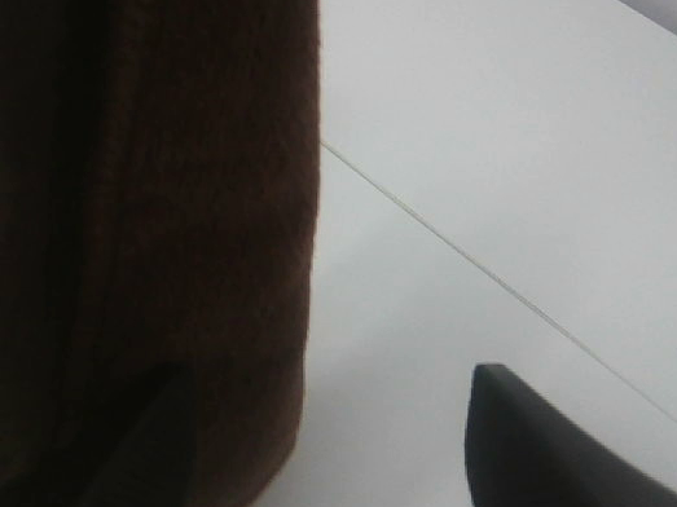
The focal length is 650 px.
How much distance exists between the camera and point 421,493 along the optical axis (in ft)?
0.989

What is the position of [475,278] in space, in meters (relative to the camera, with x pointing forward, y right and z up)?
(0.382, 0.081, -0.015)

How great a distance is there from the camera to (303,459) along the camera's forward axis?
0.970 ft

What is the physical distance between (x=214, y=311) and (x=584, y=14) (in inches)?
22.82

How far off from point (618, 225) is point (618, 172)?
5.3 centimetres

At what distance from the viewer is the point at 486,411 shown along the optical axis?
10.9cm

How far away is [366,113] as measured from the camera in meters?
0.438

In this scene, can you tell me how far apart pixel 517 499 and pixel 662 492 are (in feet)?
0.075

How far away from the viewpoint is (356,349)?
33.4 centimetres

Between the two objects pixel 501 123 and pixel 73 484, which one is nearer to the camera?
pixel 73 484

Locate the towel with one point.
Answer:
[113, 215]

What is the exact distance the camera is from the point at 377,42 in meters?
0.486

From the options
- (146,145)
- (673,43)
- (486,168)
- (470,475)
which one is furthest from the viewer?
(673,43)

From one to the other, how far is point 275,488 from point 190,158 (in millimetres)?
219

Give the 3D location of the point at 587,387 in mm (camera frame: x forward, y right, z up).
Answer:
(360, 136, -73)

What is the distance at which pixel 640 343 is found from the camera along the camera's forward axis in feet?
1.269

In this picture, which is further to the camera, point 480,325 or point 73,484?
point 480,325

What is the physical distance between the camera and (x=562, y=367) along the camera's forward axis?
14.27 inches
